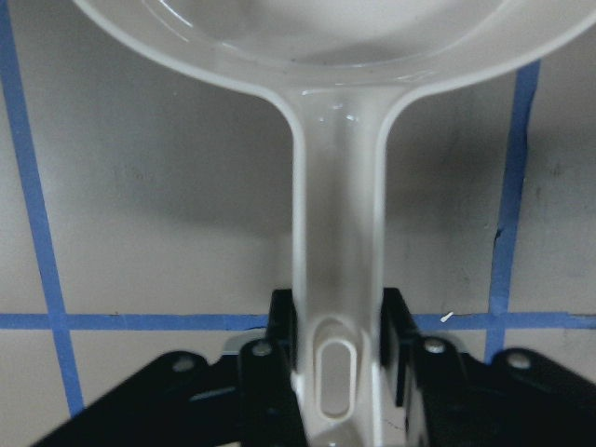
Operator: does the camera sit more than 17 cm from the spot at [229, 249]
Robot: yes
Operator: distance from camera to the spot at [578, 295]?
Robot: 22.4 cm
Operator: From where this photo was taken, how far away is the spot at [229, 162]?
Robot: 21.3 cm
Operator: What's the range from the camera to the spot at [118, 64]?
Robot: 20.4 cm
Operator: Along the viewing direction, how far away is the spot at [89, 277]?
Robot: 22.7 cm
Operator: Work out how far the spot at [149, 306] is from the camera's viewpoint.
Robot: 23.0 cm
